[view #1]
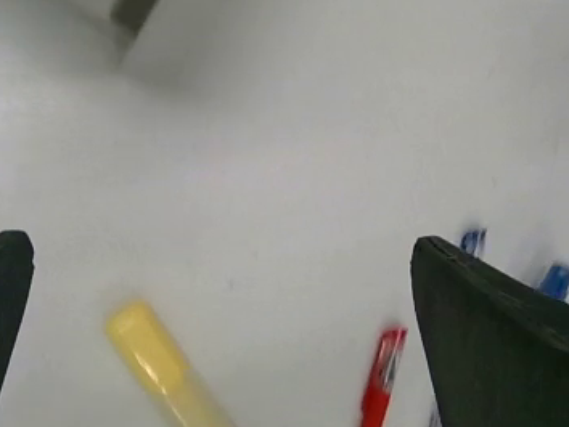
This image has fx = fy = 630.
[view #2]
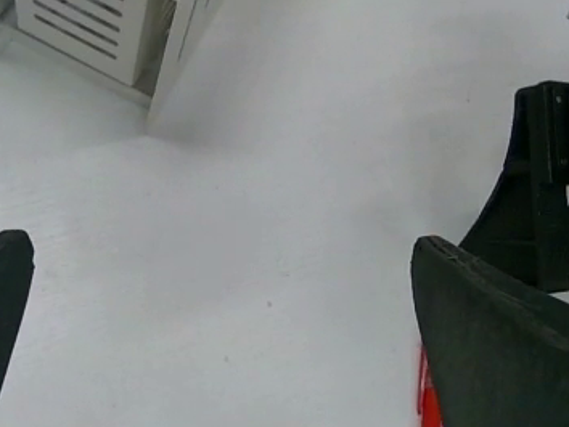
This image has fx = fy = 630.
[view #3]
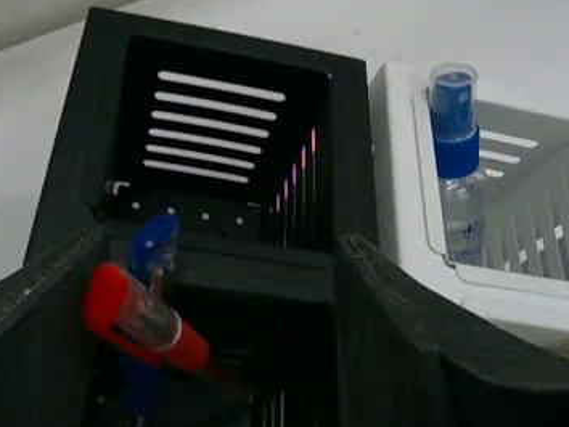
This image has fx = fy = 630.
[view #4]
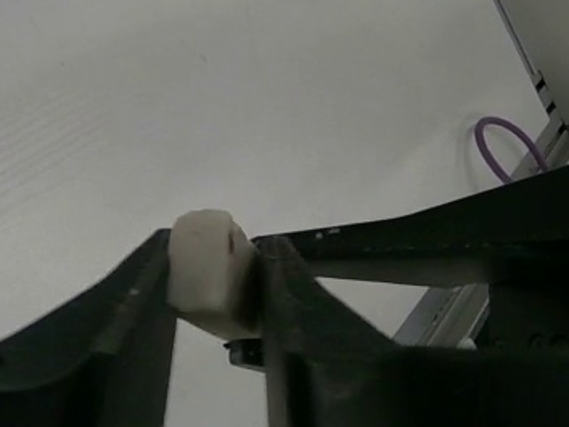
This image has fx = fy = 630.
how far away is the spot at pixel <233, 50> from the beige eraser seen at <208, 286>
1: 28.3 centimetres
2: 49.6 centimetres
1: 28.3 centimetres

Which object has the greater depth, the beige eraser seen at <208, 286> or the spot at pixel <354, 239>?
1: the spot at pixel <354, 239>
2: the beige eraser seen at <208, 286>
1: the spot at pixel <354, 239>

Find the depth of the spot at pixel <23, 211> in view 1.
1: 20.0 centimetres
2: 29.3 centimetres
2: 29.3 centimetres

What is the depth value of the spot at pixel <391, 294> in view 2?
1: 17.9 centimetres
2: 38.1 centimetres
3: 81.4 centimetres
2: 38.1 centimetres

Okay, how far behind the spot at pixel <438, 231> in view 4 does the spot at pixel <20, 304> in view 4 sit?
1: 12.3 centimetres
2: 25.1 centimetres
1: 12.3 centimetres

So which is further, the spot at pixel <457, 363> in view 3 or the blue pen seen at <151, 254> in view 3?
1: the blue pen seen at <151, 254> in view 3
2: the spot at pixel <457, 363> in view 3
1: the blue pen seen at <151, 254> in view 3

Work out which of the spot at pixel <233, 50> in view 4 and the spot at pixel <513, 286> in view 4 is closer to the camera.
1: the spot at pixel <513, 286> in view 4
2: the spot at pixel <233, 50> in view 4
1: the spot at pixel <513, 286> in view 4

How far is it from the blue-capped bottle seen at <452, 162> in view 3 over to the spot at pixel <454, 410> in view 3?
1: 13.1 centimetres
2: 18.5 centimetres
2: 18.5 centimetres

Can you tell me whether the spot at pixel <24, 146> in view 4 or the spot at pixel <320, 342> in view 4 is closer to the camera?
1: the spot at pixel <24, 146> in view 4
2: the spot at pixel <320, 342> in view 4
2: the spot at pixel <320, 342> in view 4

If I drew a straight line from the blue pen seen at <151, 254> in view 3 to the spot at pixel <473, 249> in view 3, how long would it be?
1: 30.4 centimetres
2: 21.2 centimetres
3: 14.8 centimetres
3: 14.8 centimetres

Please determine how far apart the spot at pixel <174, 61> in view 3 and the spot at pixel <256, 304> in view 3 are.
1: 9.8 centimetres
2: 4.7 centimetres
1: 9.8 centimetres

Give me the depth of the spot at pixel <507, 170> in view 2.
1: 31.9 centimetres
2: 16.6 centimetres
1: 31.9 centimetres

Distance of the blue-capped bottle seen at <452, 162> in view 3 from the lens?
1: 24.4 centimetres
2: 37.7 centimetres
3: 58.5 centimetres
1: 24.4 centimetres

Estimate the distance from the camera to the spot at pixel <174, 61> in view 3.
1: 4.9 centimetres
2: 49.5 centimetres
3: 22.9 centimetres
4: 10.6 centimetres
3: 22.9 centimetres

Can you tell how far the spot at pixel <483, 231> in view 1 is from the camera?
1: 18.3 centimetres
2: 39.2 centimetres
2: 39.2 centimetres

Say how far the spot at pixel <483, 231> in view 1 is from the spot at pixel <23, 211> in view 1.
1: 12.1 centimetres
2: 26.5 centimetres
2: 26.5 centimetres

